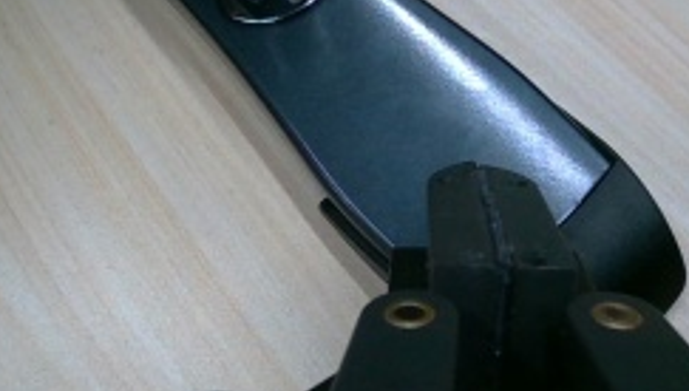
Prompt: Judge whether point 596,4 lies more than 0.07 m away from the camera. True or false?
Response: true

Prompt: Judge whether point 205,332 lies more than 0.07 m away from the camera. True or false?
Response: true

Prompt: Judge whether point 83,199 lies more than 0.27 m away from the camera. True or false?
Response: false

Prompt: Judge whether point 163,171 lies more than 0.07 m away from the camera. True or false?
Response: true

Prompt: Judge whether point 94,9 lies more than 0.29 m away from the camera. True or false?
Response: false

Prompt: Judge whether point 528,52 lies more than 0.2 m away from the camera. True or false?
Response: false

